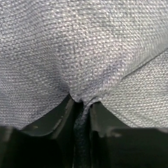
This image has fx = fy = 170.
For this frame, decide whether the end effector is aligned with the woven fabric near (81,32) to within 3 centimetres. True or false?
False.
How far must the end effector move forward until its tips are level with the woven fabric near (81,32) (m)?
0.011 metres.
